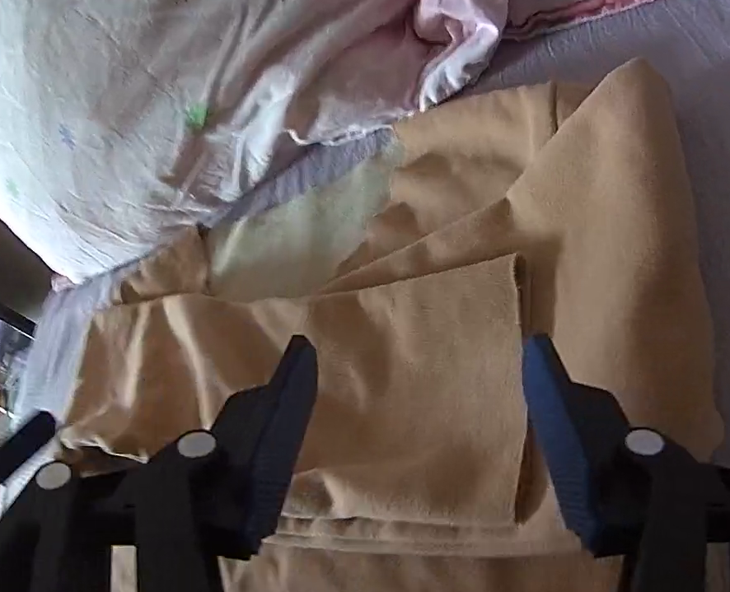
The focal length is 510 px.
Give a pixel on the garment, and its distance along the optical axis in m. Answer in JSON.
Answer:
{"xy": [423, 345], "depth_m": 0.193}

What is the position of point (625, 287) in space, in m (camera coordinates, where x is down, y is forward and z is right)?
(-0.001, 0.131, 0.074)

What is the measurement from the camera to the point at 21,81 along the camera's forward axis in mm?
278

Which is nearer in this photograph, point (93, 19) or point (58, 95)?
point (93, 19)

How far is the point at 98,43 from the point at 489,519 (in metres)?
0.32

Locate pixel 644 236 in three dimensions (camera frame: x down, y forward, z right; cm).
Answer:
(-1.5, 13.1, 8.1)

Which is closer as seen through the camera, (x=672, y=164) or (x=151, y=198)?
(x=672, y=164)

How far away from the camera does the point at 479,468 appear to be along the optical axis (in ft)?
0.51

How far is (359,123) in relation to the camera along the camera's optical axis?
0.929 ft

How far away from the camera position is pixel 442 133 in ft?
0.78

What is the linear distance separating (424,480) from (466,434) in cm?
2.1

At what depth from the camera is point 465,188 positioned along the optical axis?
21.9 centimetres

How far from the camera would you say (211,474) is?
0.08 m

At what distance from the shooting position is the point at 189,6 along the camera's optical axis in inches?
9.50

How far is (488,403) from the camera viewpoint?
16.6 centimetres

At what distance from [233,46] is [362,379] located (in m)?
0.20

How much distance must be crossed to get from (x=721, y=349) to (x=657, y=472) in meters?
0.09

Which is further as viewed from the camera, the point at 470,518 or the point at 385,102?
the point at 385,102
